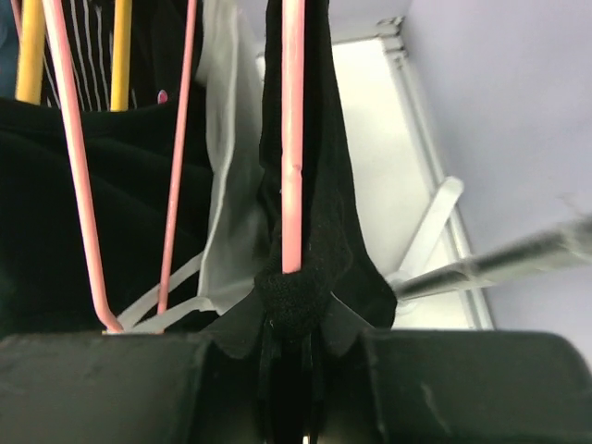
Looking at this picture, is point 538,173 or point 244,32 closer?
point 244,32

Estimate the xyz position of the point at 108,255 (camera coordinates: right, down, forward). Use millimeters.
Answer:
(-79, 15, 154)

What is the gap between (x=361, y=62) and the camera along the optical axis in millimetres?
593

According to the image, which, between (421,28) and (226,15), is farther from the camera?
(421,28)

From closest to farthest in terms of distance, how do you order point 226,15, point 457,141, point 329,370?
point 329,370, point 226,15, point 457,141

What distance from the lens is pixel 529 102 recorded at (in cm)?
40.2

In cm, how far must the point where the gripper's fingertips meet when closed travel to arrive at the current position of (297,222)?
6.3

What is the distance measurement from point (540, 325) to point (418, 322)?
0.148m

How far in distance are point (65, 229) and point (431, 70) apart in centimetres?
58.5

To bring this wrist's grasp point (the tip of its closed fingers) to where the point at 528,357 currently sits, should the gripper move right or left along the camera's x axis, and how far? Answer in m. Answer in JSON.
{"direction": "right", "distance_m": 0.024}

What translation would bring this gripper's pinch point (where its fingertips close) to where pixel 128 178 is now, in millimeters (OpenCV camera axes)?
(-76, -39, 24)

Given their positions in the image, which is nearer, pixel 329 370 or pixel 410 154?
pixel 329 370

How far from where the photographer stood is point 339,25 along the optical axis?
599 mm

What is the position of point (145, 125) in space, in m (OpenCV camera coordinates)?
(-0.075, -0.048, 0.184)

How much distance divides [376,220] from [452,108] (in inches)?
8.02

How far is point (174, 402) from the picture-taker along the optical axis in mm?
30

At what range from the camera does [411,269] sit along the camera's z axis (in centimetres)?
49.8

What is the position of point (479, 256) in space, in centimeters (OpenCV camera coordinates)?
(12.7, 2.5, 24.7)

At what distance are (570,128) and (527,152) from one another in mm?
60

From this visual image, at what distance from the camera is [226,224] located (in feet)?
0.753

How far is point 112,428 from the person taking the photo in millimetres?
29

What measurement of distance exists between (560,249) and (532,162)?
305 millimetres

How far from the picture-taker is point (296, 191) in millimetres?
88

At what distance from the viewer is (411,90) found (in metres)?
0.596

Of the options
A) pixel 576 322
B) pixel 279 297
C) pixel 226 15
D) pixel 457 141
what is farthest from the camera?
pixel 457 141

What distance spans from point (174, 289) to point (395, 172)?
1.412 ft

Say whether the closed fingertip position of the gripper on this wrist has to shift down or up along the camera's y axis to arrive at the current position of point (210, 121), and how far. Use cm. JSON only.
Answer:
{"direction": "up", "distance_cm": 8.6}
